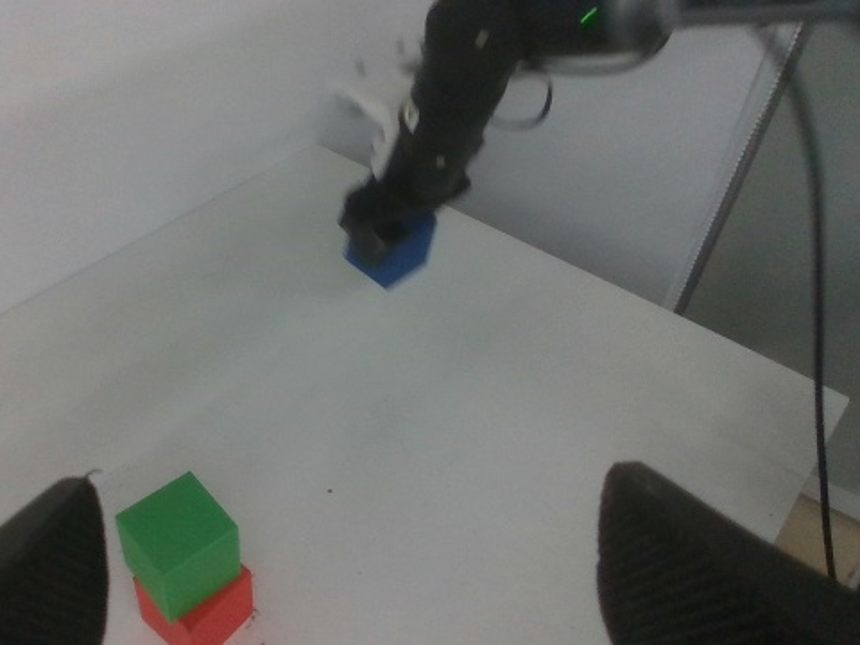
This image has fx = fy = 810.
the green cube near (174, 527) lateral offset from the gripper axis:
left 8.7 cm
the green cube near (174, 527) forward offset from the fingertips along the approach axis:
27.7 cm
